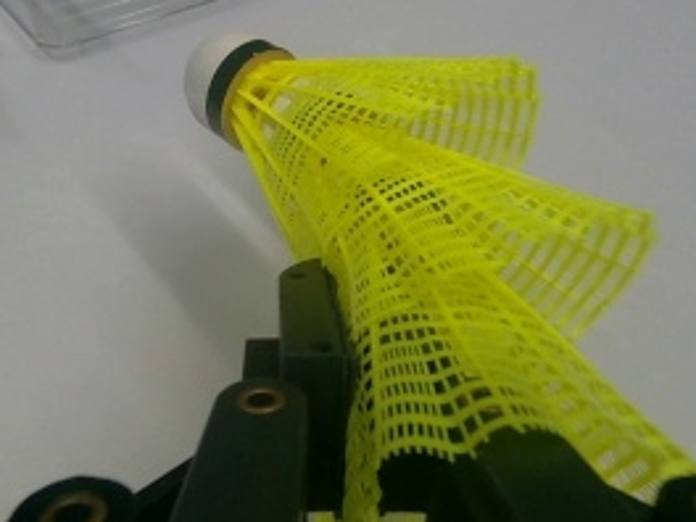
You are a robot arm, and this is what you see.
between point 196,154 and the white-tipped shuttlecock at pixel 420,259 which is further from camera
Between point 196,154 and the white-tipped shuttlecock at pixel 420,259, the more distant from the lens is point 196,154.
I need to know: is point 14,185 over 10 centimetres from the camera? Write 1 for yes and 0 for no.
1
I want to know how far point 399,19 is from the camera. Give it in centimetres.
Point 399,19 has a depth from the camera of 27 centimetres.
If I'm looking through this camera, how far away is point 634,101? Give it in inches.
The distance from the camera to point 634,101 is 10 inches.
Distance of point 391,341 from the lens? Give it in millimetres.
Along the camera's viewing axis, point 391,341 is 81 millimetres out.
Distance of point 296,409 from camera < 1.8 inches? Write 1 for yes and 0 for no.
0
